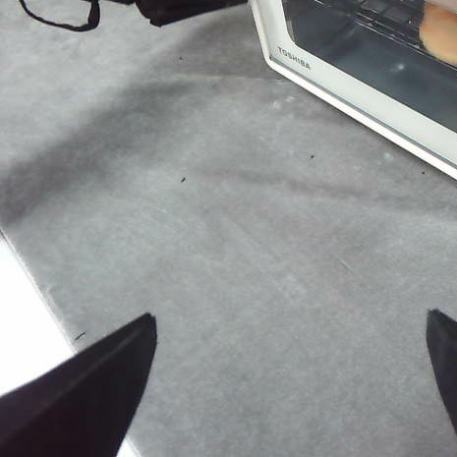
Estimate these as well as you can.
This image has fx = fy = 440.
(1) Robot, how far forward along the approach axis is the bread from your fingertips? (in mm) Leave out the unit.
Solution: 200
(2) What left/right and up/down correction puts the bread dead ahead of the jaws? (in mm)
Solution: 104 to the right, 76 up
